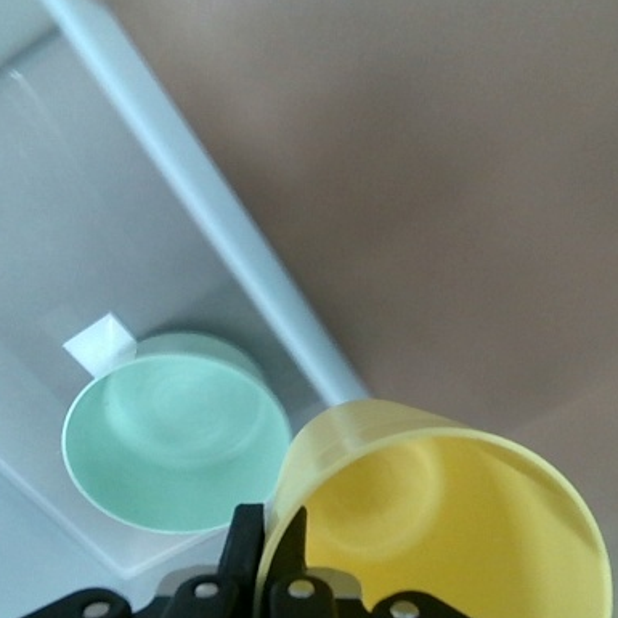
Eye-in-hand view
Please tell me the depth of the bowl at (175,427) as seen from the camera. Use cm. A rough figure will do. Looks like 38 cm.
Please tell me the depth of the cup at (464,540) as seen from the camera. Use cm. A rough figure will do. Looks like 20 cm.
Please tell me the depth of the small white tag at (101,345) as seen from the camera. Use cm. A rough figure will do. Looks like 35 cm.
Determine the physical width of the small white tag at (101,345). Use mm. 34 mm, roughly.
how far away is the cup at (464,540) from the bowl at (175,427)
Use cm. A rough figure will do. About 23 cm apart.
